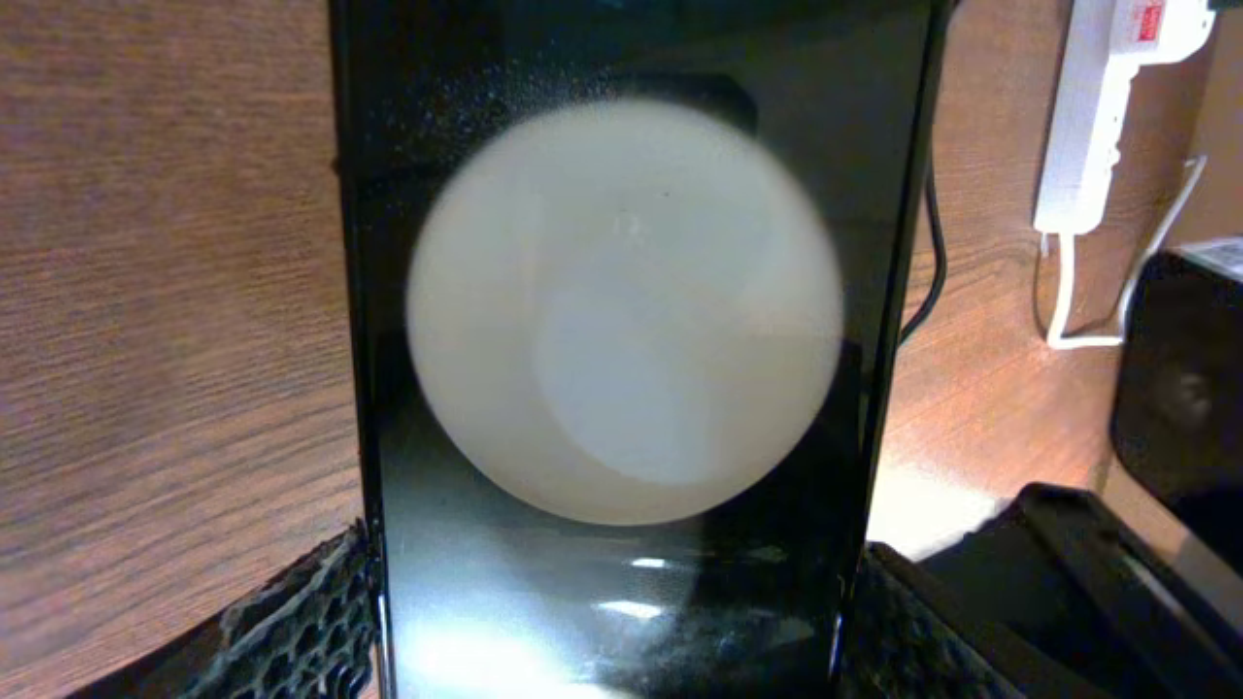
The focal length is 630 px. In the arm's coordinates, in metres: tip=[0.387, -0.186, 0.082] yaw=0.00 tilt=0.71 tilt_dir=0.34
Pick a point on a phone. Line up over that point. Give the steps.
Phone: at (622, 595)
Spot straight below the gripper: (616, 574)
Offset right in the picture ≈ 0.001 m
Offset up in the picture ≈ -0.004 m
Picture right, in the arm's axes = (cos(yaw), sin(yaw)) = (cos(0.00), sin(0.00)) = (1.000, 0.000)
Picture up, in the arm's axes = (-sin(yaw), cos(yaw)) = (0.000, 1.000)
Move = offset right · picture right + offset up · picture up = 0.001 · (1.000, 0.000) + (-0.004) · (0.000, 1.000) = (0.001, -0.004) m
Target = tip + move = (0.387, -0.186) + (0.001, -0.004) = (0.388, -0.190) m
Distance to move = √(0.001² + (-0.004)²) = 0.004 m
Lined up before moving (within 0.02 m)? 0.004 < 0.02, so yes
